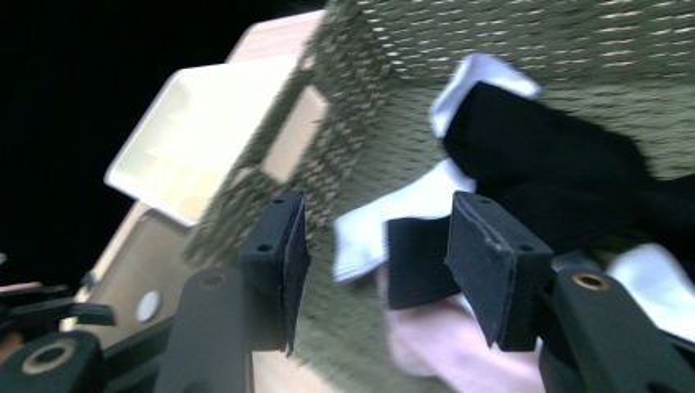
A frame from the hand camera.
Between the black sock located at (541, 154) and the spot at pixel (333, 244), how far is it? ~7.0 inches.
Between the white sock located at (369, 228) and the spot at pixel (69, 261), how far is it? ~52.7 inches.
Between the spot at pixel (500, 51) and the spot at pixel (390, 27), how far is it? ~3.7 inches.
Between the spot at pixel (208, 307) and the spot at pixel (23, 66), how far is it? ~53.8 inches.
What's the distance from my viewpoint to the spot at pixel (359, 164)? ~13.5 inches.
From the viewpoint of this shot, is the spot at pixel (390, 27) under 5 inches away? Write 1 for yes and 0 for no. 0
which is deeper the white sock located at (369, 228) or the black sock located at (541, 154) The white sock.
What distance is the spot at pixel (500, 51) from the camera at? ~11.0 inches.
